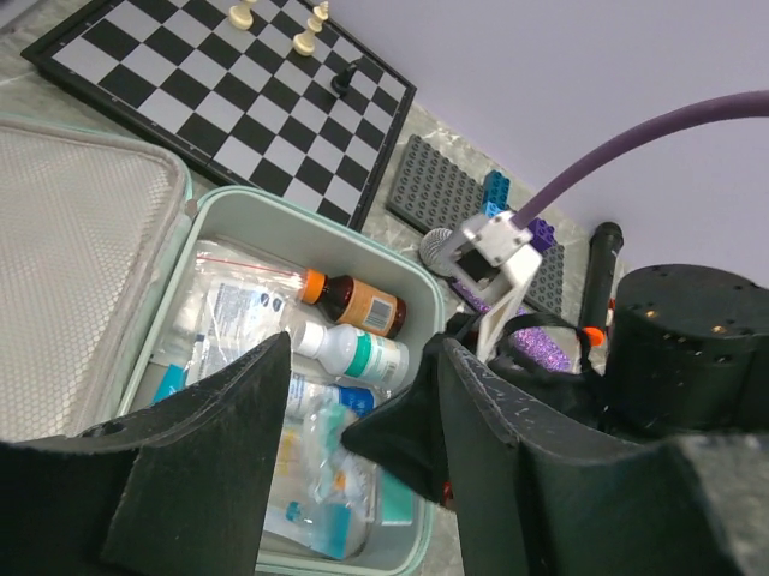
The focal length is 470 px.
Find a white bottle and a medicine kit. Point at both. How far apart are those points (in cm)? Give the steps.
White bottle: at (345, 351), depth: about 39.6 cm
Medicine kit: at (105, 233), depth: about 29.6 cm
Offset in the image plane: about 16.9 cm
Depth offset = 39.6 - 29.6 = 10.0 cm
Total distance = sqrt(offset in the image plane^2 + depth offset^2) = sqrt(16.9^2 + 10.0^2) = 19.6 cm
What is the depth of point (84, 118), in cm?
39.3
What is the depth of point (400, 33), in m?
0.603
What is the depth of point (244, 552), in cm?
10.3
